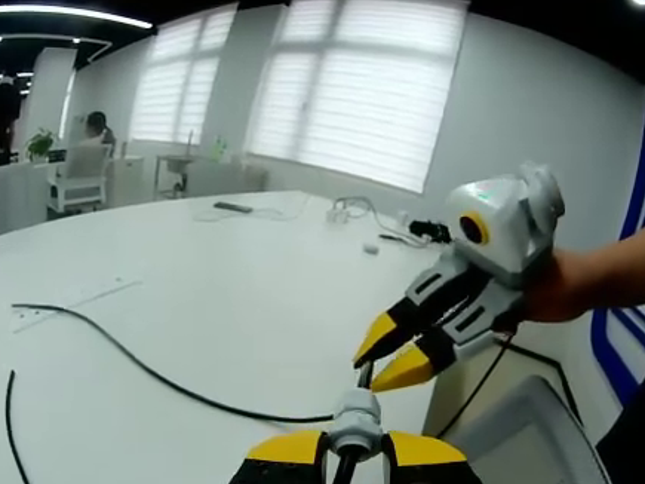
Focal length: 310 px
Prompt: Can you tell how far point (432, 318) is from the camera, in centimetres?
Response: ~24 centimetres.

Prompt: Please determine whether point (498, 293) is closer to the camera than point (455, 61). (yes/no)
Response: Yes.

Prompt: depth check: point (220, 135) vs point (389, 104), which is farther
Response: Point (220, 135).

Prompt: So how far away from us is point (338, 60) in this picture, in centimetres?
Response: ~251 centimetres.

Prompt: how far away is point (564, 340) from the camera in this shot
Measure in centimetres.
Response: ~194 centimetres.

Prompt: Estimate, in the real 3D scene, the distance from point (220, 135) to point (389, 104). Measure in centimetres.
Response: ~182 centimetres.

